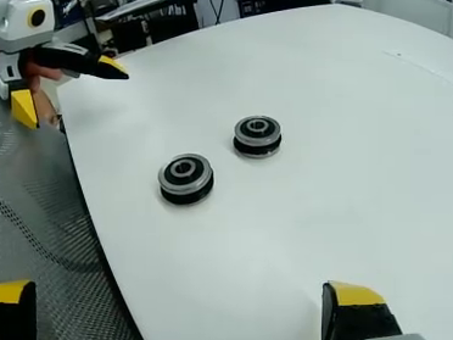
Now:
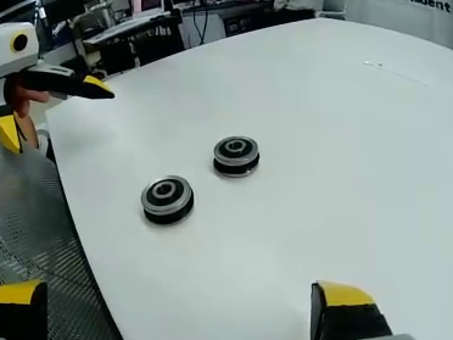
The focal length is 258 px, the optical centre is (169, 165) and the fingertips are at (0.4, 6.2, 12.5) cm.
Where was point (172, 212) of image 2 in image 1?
[191, 192]
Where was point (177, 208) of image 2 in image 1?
[195, 189]
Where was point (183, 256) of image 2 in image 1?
[199, 239]
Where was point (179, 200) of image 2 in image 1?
[198, 180]
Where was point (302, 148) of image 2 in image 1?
[323, 131]
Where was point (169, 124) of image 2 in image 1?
[185, 102]
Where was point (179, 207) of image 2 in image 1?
[198, 188]
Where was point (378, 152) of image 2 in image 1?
[397, 143]
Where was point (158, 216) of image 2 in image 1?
[176, 195]
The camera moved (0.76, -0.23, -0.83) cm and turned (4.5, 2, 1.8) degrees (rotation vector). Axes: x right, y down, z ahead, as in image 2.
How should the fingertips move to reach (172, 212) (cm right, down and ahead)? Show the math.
Match in image 1: (191, 192)
Lens distortion: small
With the camera's turn undone = (191, 192) rotated by (-4.5, -2, -1.8) degrees = (183, 212)
Parallax in x = 183 - 172 = 11 px
Pixels from centre = 183 - 169 = 14 px
Depth = (focal length * move right - pixels from centre * move ahead) / parallax = (258 * 0.76 - 14 * (-0.83)) / 11 = (196.08 - (-11.62)) / 11 = 207.7 / 11 = 18.9 cm
Right of the camera = (x - centre x) * depth / focal length = (172 - 169) * 18.9 / 258 = 0.2 cm
Down from the camera = (y - centre y) * depth / focal length = (212 - 165) * 18.9 / 258 = 3.4 cm
Offset = (right, down, depth) - fingertips = (0.2, 3.4, 18.9) - (0.4, 6.2, 12.5) = (-0.2, -2.8, 6.4) cm
Between the fingers? no
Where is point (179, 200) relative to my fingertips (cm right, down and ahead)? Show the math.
Match in image 1: (198, 180)
Lens distortion: small
With the camera's turn undone = (198, 180) rotated by (-4.5, -2, -1.8) degrees = (190, 200)
Parallax in x = 190 - 179 = 11 px
Pixels from centre = 190 - 169 = 21 px
Depth = (focal length * move right - pixels from centre * move ahead) / parallax = (258 * 0.76 - 21 * (-0.83)) / 11 = (196.08 - (-17.43)) / 11 = 213.51 / 11 = 19.4 cm
Right of the camera = (x - centre x) * depth / focal length = (179 - 169) * 19.4 / 258 = 0.8 cm
Down from the camera = (y - centre y) * depth / focal length = (200 - 165) * 19.4 / 258 = 2.6 cm
Offset = (right, down, depth) - fingertips = (0.8, 2.6, 19.4) - (0.4, 6.2, 12.5) = (0.4, -3.6, 6.9) cm
Between the fingers? no
